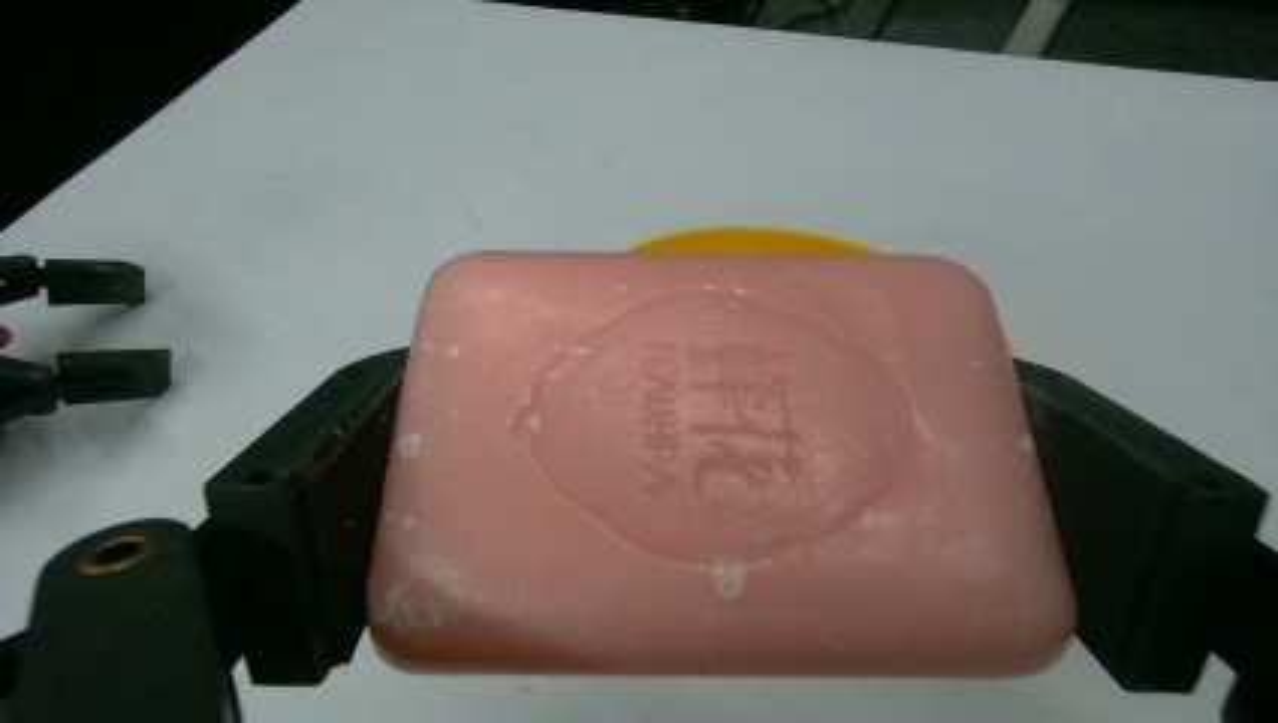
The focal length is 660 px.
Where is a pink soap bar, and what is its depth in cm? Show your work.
Location: (715, 480)
Edge pixels: (394, 461), (1039, 467)
Span in the image = √((1039 - 394)² + (467 - 461)²) = 645 px
Physical span ≈ 7.3 cm
Depth = focal length · physical span / span in the image = 660 · 7.3 / 645 = 7.5 cm
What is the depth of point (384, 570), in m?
0.068
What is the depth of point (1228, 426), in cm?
19.7
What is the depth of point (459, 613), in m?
0.065
